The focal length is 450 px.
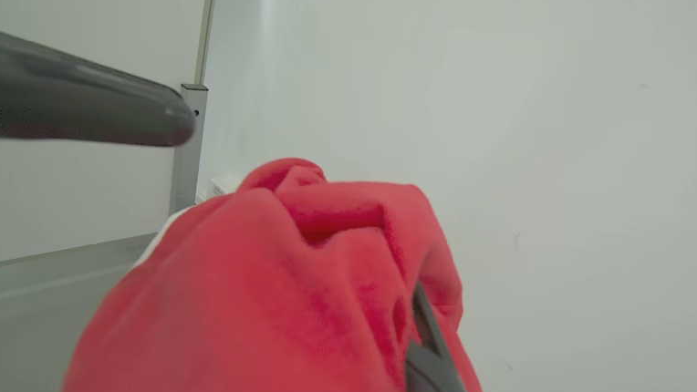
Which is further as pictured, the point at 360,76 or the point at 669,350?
the point at 360,76

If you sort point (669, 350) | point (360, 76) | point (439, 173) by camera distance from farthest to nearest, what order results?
point (360, 76) > point (439, 173) > point (669, 350)

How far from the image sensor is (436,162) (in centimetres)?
56.1

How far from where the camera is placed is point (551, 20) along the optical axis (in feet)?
1.518

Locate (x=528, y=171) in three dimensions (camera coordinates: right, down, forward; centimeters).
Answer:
(19.7, -2.7, 48.2)

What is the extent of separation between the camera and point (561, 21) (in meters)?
0.456

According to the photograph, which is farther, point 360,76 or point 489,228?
point 360,76

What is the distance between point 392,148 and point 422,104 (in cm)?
7.0

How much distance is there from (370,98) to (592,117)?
292mm

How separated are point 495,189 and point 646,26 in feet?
0.688

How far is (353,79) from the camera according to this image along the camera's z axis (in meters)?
0.648

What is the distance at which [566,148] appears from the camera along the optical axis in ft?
1.491

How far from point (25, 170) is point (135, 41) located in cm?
21.7

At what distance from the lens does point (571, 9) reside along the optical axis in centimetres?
44.8

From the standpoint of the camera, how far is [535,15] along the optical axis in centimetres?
47.3

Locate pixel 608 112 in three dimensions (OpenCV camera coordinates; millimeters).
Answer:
(254, -83, 425)

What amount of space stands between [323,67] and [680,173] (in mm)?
483

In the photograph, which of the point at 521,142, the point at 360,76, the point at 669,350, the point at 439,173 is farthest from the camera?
the point at 360,76

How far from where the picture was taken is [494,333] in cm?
50.7

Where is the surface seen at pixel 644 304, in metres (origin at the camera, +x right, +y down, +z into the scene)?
(0.289, 0.105, 0.400)

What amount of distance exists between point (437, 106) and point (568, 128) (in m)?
0.164

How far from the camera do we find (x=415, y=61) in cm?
58.0
